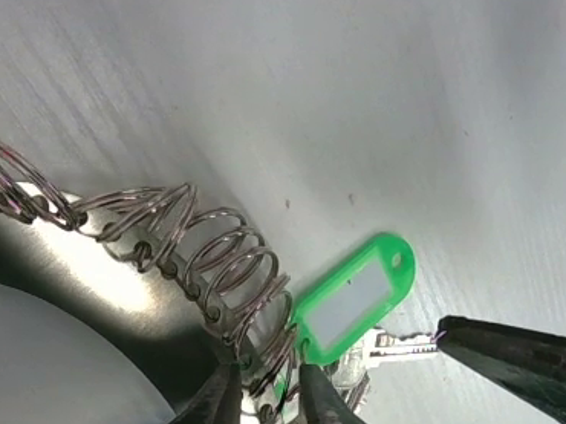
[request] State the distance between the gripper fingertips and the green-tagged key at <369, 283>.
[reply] I'd put it at 0.043 metres.
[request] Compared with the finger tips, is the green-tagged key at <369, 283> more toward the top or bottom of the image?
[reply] The green-tagged key at <369, 283> is nearer the top of the image than the finger tips.
